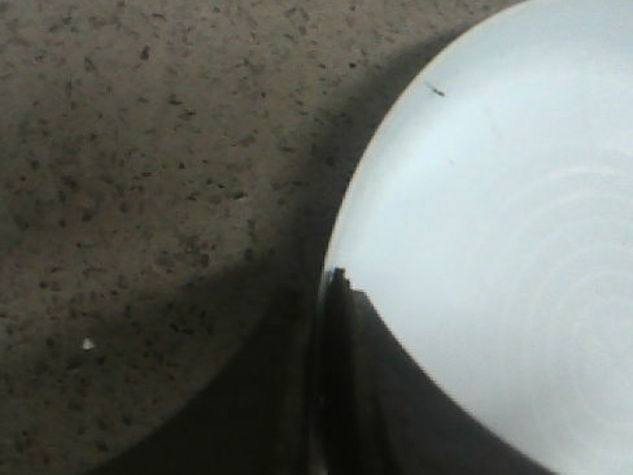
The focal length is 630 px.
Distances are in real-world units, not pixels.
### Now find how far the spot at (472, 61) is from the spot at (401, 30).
approximately 0.9 in

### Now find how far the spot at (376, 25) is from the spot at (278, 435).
approximately 5.2 in

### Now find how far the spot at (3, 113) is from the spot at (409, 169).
approximately 3.8 in

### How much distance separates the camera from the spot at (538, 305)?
approximately 6.7 in

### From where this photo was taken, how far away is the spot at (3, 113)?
approximately 5.5 in

